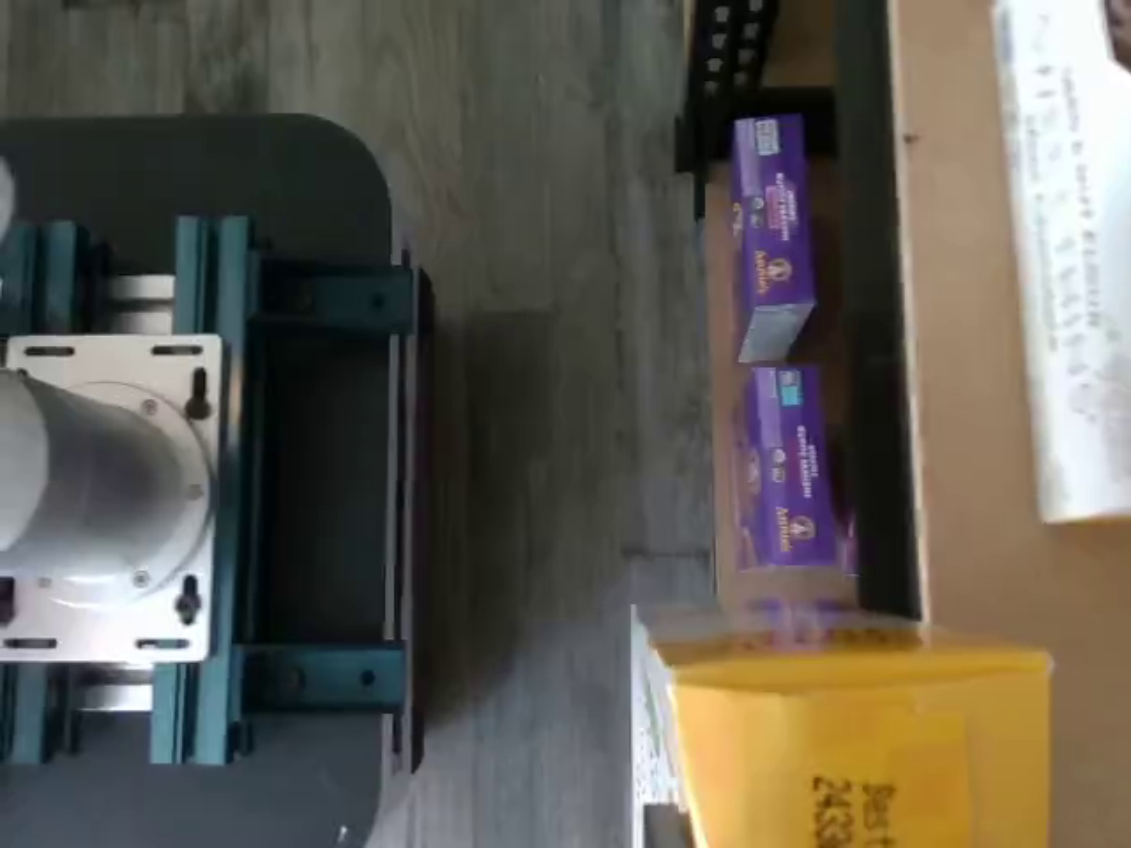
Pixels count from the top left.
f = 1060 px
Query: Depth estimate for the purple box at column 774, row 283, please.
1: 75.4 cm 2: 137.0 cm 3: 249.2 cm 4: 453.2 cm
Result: 1
